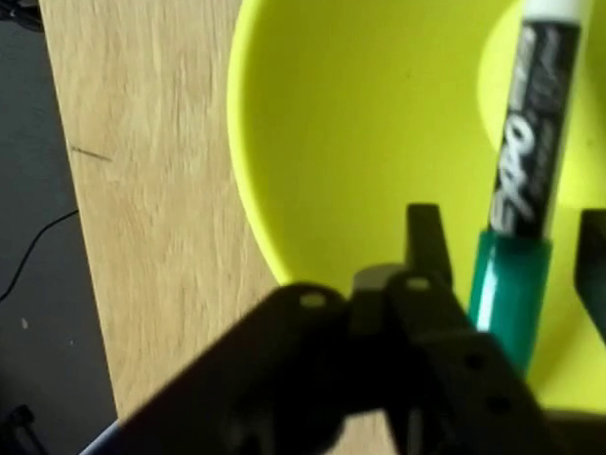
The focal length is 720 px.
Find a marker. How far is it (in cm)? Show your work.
Location: (515, 249)
Edge pixels: (498, 156), (559, 166)
Span in the image = √((559 − 498)² + (166 − 156)²) = 62 px
True span ≈ 1.6 cm
Depth = focal length × true span ÷ span in the image = 720 × 1.6 ÷ 62 = 18.6 cm
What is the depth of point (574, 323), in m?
0.228
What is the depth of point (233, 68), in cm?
18.6
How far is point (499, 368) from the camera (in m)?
0.096
